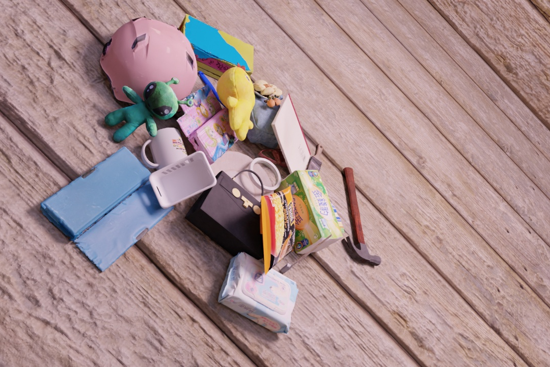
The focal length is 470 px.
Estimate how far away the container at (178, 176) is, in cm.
99.2
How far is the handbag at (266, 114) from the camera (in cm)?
126.2
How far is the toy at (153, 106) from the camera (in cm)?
102.8
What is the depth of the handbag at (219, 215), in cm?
105.9
